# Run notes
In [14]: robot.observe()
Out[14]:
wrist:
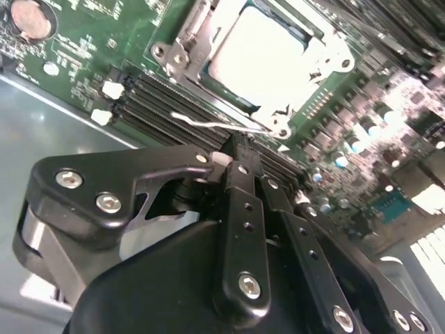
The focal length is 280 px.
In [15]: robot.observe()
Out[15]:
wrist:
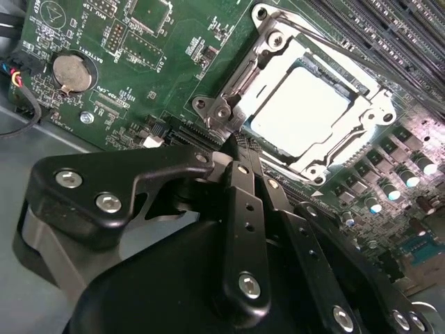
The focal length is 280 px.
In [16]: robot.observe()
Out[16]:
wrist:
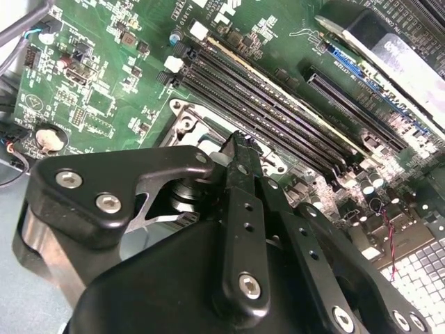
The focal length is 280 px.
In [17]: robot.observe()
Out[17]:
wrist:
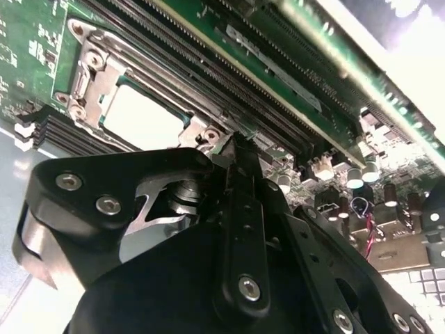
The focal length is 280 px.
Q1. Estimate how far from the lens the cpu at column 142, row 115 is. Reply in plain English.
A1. It's about 0.151 metres away.

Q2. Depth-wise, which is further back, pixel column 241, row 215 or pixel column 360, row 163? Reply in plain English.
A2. Pixel column 360, row 163 is further away.

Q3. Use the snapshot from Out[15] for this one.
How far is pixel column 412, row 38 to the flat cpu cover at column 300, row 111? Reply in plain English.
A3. Close to 0.063 metres.

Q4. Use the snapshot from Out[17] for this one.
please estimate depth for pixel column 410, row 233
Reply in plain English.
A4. Depth: 0.164 metres.

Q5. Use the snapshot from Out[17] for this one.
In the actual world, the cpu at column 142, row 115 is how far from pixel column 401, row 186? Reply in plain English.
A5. approx 0.152 metres

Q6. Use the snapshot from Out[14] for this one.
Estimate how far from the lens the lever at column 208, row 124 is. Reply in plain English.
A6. The camera is 0.184 metres from the lever at column 208, row 124.

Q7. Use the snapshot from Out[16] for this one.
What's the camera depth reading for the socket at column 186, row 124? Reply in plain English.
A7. 0.192 metres from the camera.

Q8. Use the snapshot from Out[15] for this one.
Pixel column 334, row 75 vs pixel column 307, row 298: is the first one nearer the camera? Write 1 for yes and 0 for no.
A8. 0

